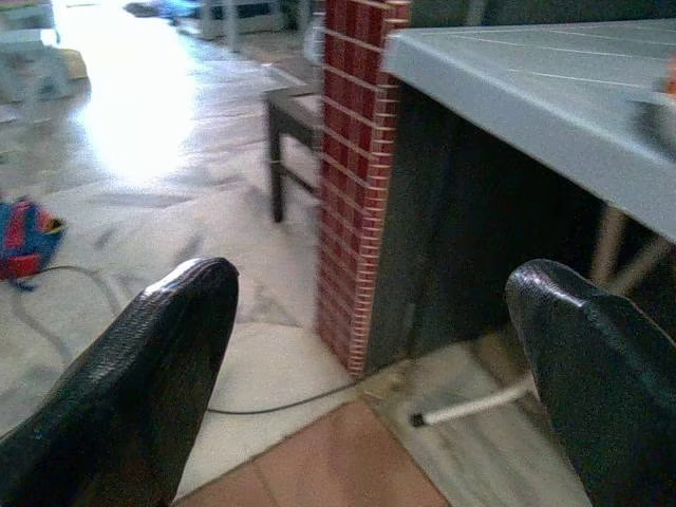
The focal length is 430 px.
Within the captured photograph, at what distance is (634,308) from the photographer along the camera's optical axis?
0.072 metres

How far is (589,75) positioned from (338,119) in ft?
1.109

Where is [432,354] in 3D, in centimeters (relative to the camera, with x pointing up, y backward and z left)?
(-24.3, -97.8, -21.5)

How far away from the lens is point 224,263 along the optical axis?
9.8 centimetres

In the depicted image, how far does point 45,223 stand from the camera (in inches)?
47.75

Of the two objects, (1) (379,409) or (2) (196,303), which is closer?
(2) (196,303)

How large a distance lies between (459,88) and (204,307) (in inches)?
16.06

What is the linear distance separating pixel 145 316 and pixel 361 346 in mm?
814

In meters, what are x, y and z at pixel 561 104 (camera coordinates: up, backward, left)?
(0.113, -0.339, -0.176)

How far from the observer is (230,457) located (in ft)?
2.595

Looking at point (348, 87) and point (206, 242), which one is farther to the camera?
point (206, 242)

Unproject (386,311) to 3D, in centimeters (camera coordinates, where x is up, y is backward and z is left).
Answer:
(-12.1, -82.4, -9.2)

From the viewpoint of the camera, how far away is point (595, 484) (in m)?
0.072

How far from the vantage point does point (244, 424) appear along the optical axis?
83.6 cm

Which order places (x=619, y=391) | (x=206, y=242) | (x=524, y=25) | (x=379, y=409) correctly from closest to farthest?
(x=619, y=391) < (x=524, y=25) < (x=379, y=409) < (x=206, y=242)

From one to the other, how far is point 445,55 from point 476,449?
0.722 m

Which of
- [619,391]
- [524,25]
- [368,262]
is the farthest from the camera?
[368,262]

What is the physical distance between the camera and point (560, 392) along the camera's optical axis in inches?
3.18

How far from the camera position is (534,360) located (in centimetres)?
9.0

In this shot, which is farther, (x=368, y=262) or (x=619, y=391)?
(x=368, y=262)

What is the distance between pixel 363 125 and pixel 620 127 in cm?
33.8

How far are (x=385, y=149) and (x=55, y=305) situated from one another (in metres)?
0.906

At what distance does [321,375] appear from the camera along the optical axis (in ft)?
3.013
